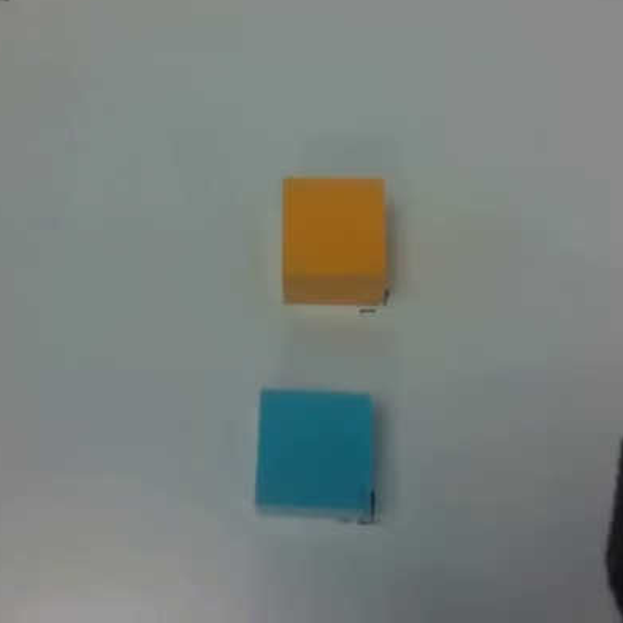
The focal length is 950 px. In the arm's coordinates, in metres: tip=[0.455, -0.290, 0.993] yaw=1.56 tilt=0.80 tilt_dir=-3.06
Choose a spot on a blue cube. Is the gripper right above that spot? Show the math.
Blue cube: pixel (314, 452)
Going straight down, the gripper lands at: (320, 604)
Offset right in the image ≈ 0.001 m
Offset up in the image ≈ 0.047 m
Image right, in the arm's axes = (cos(yaw), sin(yaw)) = (cos(1.56), sin(1.56)) = (0.011, 1.000)
Image up, in the arm's axes = (-sin(yaw), cos(yaw)) = (-1.000, 0.011)
Move = offset right × image right + offset up × image up = 0.001 × (0.011, 1.000) + 0.047 × (-1.000, 0.011) = (-0.047, 0.002) m
Target = tip + move = (0.455, -0.290) + (-0.047, 0.002) = (0.408, -0.288) m
Length of the move = √((-0.047)² + 0.002²) = 0.047 m
Lined up (within 0.02 m)? 0.047 ≥ 0.02, so no
